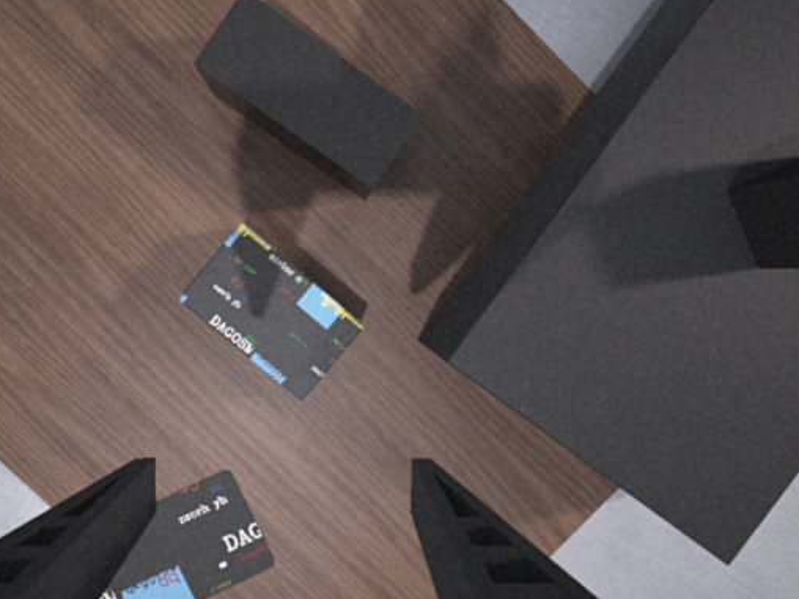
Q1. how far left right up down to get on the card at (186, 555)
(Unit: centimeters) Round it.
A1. left 6 / down 9

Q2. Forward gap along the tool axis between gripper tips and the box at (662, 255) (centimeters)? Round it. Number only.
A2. 6

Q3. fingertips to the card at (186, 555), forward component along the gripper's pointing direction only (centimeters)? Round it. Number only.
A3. 11

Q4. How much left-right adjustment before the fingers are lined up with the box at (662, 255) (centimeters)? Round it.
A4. right 14

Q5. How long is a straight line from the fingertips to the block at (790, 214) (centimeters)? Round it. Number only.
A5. 18

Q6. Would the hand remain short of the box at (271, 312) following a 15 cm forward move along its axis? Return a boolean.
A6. False

